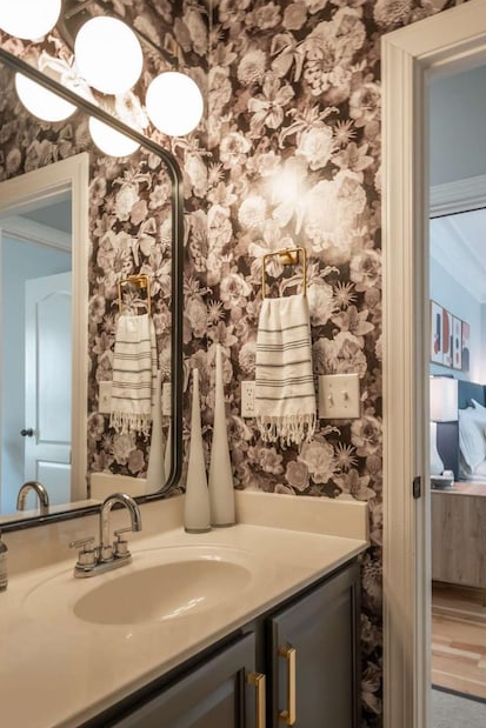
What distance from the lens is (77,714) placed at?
2.16 ft

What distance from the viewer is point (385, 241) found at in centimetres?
151

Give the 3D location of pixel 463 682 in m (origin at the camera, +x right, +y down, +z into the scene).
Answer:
(0.92, 1.34, 2.17)

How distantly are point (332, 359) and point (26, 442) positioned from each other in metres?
0.85

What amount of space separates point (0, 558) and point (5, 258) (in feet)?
2.16

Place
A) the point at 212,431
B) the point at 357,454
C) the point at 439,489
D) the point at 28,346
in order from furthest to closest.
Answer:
the point at 439,489, the point at 212,431, the point at 357,454, the point at 28,346

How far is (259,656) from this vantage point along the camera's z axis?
3.43ft

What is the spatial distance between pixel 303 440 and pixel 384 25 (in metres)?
1.17

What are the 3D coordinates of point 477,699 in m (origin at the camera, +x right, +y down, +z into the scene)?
(0.93, 1.33, 2.05)

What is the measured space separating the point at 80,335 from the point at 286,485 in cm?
74

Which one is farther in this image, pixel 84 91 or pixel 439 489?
pixel 439 489

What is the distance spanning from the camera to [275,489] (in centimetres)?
167

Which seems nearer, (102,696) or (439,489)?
(102,696)

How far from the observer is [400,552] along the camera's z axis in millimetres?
1437

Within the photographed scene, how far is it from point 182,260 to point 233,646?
1191 millimetres

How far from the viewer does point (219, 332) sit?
1.84 meters

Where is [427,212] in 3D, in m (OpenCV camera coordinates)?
(0.52, -0.42, 1.56)

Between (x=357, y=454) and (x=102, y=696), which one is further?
(x=357, y=454)

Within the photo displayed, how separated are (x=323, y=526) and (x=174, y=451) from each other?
53 cm

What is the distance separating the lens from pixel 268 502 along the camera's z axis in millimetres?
1667

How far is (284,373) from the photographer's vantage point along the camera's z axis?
1606 millimetres

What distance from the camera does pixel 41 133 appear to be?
1392 millimetres

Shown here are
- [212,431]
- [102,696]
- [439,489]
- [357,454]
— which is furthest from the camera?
[439,489]
